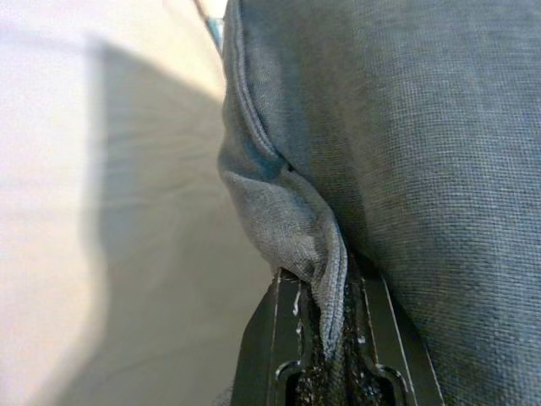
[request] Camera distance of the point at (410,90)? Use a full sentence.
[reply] The point at (410,90) has a depth from the camera of 8.9 centimeters.
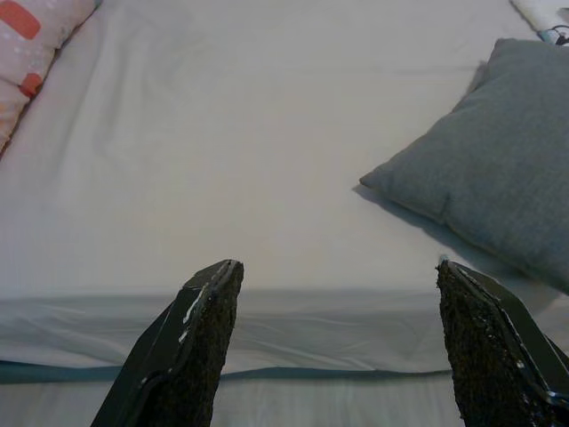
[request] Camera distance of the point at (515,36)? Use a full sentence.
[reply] The point at (515,36) has a depth from the camera of 72.1 centimeters.
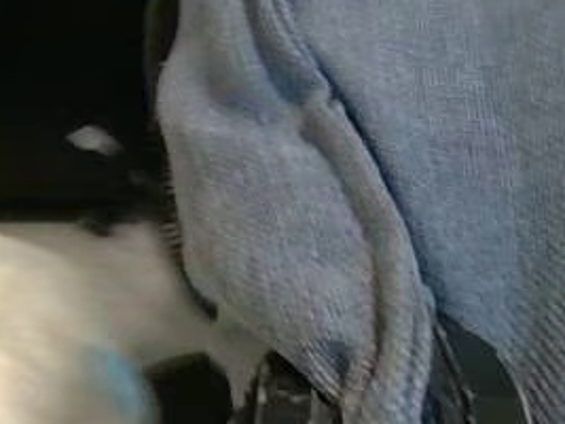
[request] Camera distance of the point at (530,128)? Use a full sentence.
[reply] The point at (530,128) has a depth from the camera of 12.1 centimeters.
